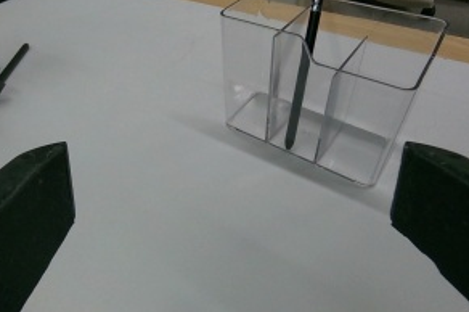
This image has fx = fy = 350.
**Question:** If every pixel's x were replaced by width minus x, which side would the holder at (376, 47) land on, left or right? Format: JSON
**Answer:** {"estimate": "left"}

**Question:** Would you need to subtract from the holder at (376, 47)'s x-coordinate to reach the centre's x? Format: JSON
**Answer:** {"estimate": "yes"}

